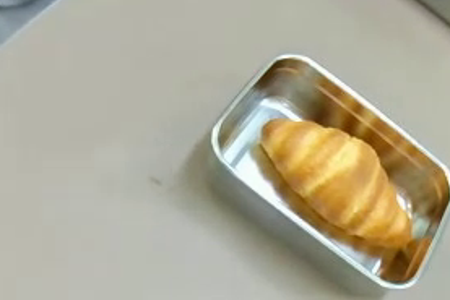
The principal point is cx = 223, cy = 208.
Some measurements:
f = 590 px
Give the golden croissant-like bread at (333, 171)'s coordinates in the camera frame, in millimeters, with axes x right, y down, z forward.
(83, -28, 440)
